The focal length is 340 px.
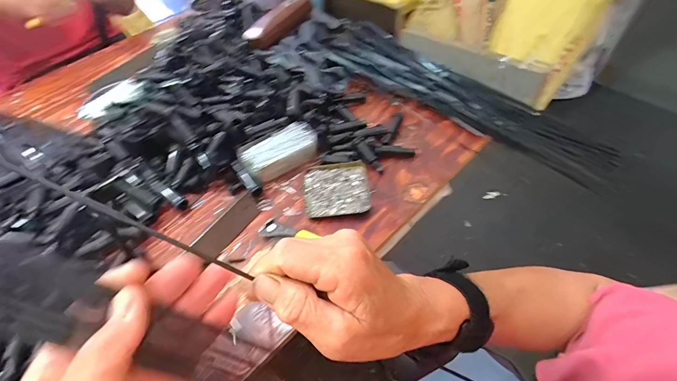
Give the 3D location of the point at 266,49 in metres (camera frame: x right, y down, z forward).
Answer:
(-0.138, -0.272, 0.649)

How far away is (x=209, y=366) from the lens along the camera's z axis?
0.664ft

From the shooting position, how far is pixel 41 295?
0.414 meters

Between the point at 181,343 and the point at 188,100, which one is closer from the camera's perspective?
the point at 181,343

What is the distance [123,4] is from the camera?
1006 mm

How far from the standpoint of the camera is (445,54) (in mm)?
600

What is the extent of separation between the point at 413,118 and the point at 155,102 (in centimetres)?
44.4

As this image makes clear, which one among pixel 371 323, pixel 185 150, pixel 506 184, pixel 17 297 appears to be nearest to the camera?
pixel 371 323

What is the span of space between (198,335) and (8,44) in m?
1.011

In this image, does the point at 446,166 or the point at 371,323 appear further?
the point at 446,166

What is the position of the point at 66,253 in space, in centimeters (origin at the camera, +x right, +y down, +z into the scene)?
(-34.9, 8.1, 43.2)

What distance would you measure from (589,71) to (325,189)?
1425 millimetres

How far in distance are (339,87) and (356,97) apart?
0.036 metres

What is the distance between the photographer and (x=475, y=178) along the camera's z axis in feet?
4.299

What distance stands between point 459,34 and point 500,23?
0.980ft

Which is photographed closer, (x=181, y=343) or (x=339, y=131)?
(x=181, y=343)

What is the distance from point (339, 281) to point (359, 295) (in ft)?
0.046

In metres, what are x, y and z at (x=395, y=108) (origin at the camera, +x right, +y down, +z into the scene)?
(0.102, -0.147, 0.602)

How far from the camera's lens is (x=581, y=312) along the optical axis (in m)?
0.273

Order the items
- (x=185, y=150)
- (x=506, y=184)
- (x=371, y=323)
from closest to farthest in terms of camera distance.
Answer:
(x=371, y=323) < (x=185, y=150) < (x=506, y=184)

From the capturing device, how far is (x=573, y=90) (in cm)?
157.0

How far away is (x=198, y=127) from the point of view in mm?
570

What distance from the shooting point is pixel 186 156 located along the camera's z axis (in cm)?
53.6
